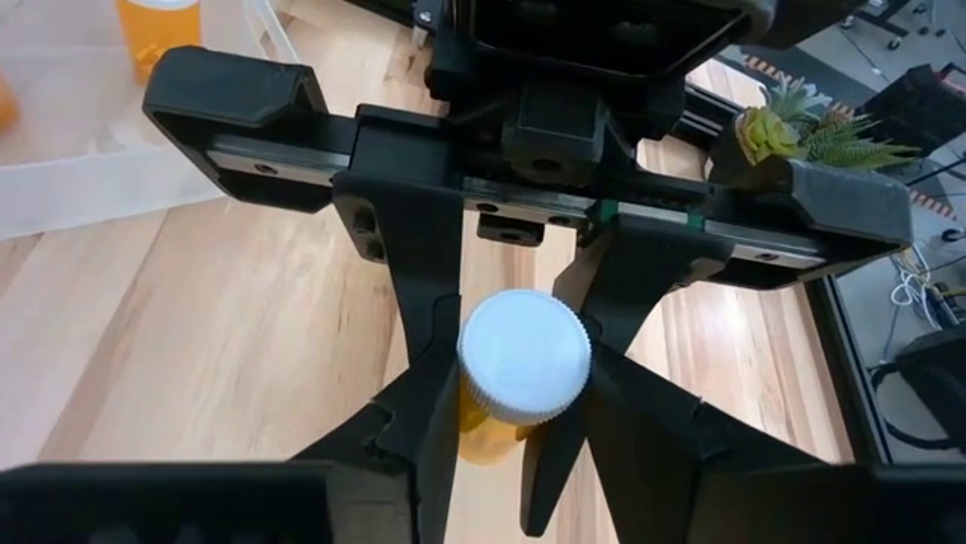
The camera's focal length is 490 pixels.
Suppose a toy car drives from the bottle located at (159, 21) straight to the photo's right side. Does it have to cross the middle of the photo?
yes

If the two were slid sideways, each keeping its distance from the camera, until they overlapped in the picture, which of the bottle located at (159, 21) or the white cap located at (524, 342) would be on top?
the white cap

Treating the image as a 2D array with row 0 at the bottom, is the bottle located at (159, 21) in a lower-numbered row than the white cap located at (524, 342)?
no

